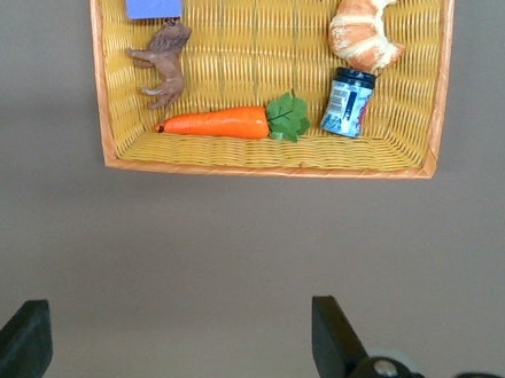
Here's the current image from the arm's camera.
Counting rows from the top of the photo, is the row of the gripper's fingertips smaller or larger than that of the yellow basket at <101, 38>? larger
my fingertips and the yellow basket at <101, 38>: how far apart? 0.393 meters
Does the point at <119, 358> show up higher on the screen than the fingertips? no
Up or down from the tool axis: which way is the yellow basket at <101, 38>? up
